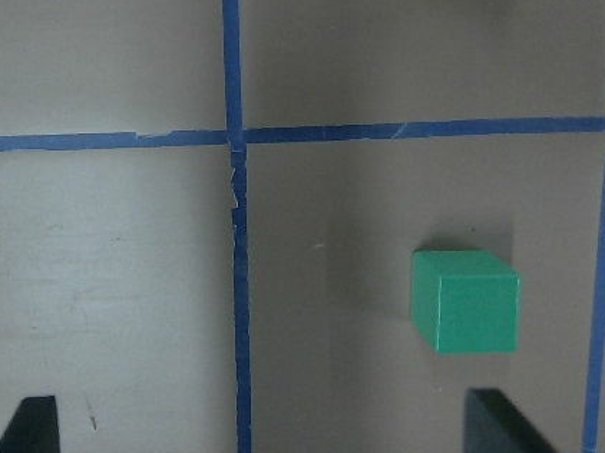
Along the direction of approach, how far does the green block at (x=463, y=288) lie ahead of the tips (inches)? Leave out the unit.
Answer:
8.9
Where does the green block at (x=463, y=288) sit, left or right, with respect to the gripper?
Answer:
right
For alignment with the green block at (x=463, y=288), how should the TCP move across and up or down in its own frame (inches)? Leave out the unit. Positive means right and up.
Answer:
5.5, -1.5
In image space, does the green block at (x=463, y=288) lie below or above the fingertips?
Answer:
above
